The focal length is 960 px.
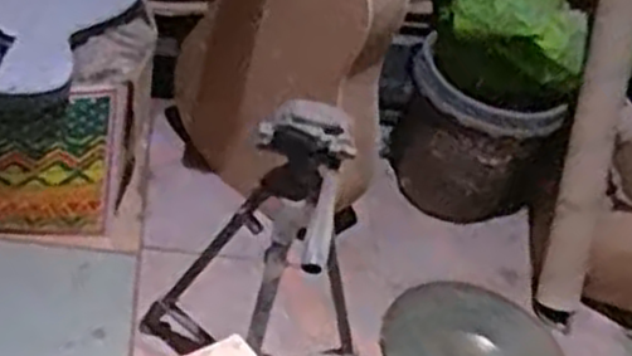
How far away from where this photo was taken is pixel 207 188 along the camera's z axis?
157.4 cm

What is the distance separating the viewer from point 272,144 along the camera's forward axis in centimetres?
105.2

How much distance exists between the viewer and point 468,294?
61.91 inches

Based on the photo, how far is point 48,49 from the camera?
131.8 centimetres

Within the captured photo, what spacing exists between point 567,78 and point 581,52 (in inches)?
1.83

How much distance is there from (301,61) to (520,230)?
553 mm

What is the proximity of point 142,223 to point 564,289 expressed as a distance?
2.261 feet

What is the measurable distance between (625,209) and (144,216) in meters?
0.76

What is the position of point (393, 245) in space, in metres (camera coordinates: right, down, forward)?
(0.130, 0.116, 1.667)

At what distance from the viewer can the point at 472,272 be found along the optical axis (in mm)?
1684

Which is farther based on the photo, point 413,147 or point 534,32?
point 413,147

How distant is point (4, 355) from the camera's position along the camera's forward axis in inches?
52.75

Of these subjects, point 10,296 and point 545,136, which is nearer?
point 10,296

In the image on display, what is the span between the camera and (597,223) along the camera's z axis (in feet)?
5.07

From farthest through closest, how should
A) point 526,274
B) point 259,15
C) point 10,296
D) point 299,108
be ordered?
point 526,274 → point 259,15 → point 10,296 → point 299,108

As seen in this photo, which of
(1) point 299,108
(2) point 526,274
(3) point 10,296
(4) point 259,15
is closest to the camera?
(1) point 299,108

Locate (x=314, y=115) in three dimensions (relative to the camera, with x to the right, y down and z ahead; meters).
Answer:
(-0.003, -0.066, 1.016)

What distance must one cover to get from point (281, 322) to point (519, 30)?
57.1 cm

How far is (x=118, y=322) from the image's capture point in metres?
1.42

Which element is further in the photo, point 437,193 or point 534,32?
point 437,193

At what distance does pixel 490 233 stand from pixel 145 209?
1.991ft

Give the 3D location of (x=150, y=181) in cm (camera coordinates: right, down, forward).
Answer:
(-28.2, 0.7, 162.3)

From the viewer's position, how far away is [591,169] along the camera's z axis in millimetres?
1551
